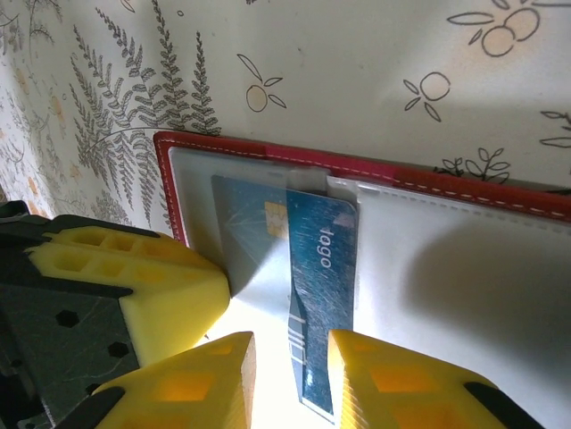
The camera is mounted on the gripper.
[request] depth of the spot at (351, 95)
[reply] It's roughly 8.3 cm from the lens.
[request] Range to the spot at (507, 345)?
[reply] Estimated at 7.7 cm.
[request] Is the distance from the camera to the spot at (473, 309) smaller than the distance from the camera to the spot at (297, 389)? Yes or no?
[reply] yes
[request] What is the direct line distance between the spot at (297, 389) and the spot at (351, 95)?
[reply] approx 11.3 cm
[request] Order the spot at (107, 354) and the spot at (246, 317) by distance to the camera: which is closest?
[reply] Going with the spot at (107, 354).
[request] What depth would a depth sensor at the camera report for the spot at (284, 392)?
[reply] Roughly 14.7 cm.
